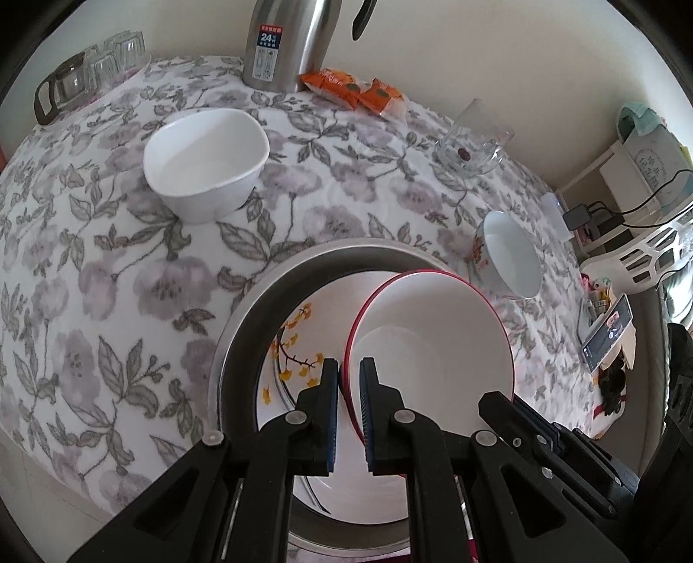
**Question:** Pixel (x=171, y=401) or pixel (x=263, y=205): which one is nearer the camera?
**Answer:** Pixel (x=171, y=401).

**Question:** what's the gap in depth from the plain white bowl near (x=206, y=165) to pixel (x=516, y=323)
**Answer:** It's 0.06 m farther away.

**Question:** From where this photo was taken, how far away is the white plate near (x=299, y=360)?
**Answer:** Somewhere near 0.17 m.

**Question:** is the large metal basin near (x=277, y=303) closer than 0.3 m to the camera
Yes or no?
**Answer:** yes

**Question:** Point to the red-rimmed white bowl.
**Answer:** (x=433, y=342)

